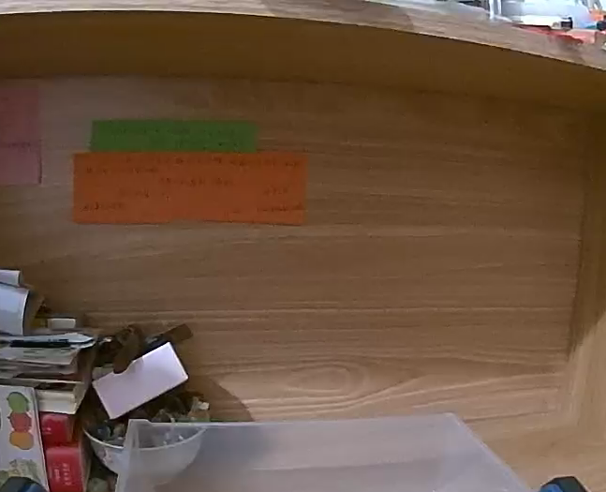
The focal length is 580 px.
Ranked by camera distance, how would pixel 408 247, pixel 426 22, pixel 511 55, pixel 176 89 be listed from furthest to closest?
pixel 408 247 → pixel 176 89 → pixel 511 55 → pixel 426 22

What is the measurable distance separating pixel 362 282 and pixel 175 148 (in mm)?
213

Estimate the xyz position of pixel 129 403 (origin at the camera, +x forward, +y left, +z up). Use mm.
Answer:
(423, 136, -121)

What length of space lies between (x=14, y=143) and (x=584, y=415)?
63.7 centimetres

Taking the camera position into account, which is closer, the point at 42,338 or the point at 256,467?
the point at 42,338

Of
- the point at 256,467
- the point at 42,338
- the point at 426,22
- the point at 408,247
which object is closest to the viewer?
the point at 426,22

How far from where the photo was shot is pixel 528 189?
572 mm

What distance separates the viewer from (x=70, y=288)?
478 mm

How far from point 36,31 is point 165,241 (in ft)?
0.790

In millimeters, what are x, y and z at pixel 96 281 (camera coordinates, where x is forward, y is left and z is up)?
(484, 181, -28)

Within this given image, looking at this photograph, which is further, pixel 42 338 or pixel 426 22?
pixel 42 338

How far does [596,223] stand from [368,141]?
268 mm

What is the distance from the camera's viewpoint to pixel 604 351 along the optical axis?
547 millimetres

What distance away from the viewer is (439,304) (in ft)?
1.857

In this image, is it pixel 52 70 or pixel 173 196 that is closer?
pixel 52 70

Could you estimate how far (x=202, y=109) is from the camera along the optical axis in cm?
48.5

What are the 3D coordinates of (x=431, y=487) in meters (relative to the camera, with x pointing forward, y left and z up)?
(0.441, -0.109, -0.199)

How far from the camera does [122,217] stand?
0.483 metres

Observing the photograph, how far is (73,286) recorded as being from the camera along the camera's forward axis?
0.479 metres

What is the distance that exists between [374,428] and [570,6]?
1.155ft

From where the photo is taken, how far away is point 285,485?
0.419m

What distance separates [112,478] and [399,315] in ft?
1.010

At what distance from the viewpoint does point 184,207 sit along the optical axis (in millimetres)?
494
